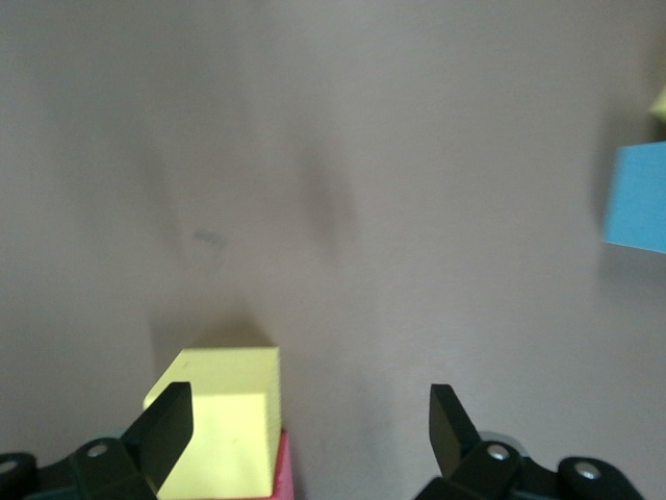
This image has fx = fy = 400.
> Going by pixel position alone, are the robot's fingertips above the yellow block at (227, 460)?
yes
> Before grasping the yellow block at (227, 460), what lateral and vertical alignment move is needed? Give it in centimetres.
left by 4.8 centimetres, down by 5.2 centimetres
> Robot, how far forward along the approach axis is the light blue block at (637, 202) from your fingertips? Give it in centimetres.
7.9 centimetres
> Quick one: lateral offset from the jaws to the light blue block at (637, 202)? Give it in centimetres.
right by 18.8 centimetres
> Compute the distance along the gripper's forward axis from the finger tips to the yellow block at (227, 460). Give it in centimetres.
4.4 centimetres
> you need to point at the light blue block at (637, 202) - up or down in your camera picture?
up
